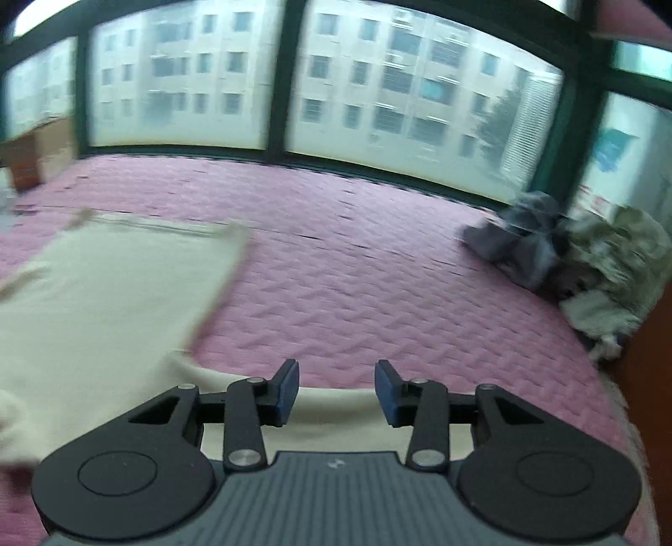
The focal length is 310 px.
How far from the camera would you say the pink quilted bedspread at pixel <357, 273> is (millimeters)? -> 343 millimeters
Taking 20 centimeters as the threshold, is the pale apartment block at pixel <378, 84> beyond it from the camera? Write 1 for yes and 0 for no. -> 1
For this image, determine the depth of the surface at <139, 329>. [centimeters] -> 22.0 centimeters
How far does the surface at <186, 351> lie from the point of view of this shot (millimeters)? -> 221 millimeters
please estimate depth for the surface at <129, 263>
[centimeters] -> 28.6 centimeters
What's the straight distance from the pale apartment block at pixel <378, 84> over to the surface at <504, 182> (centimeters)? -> 36.3 centimeters
